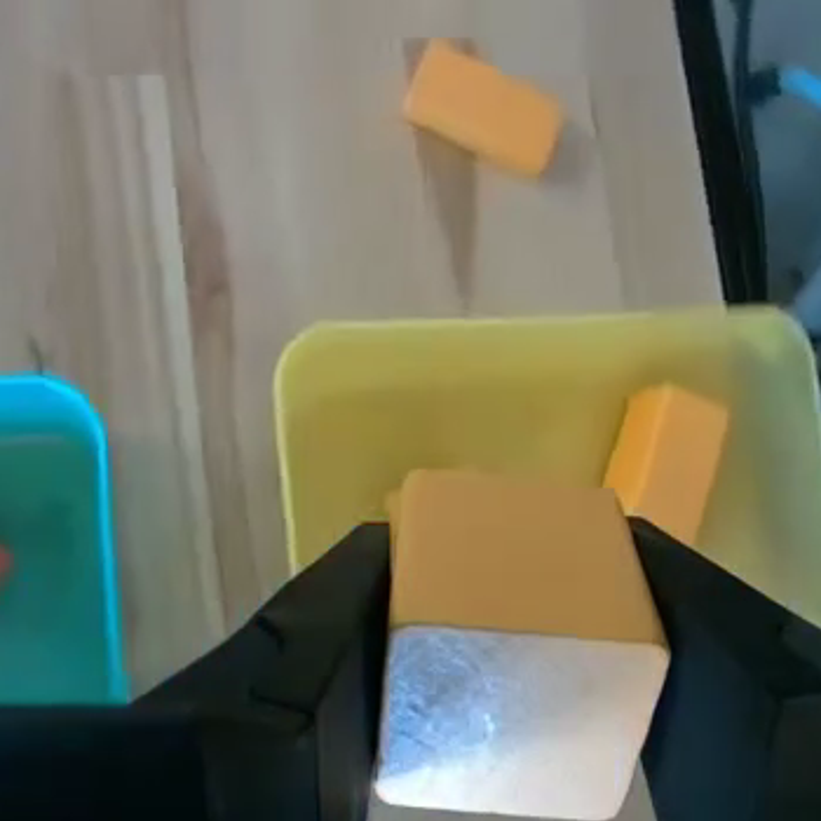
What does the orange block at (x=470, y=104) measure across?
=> It's about 34 mm across.
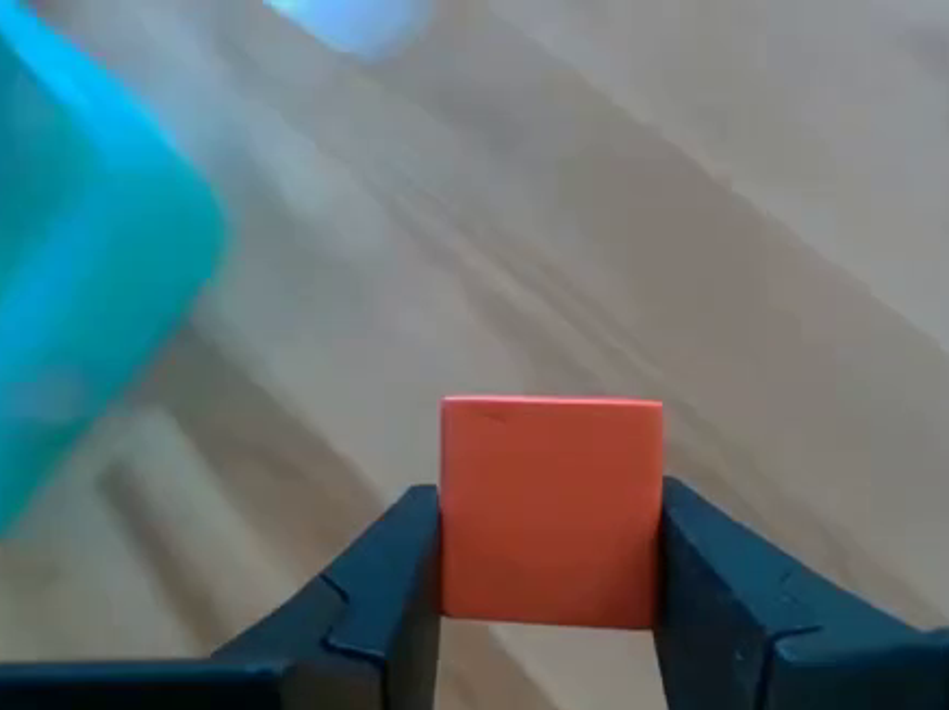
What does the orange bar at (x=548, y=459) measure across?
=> It's about 29 mm across.
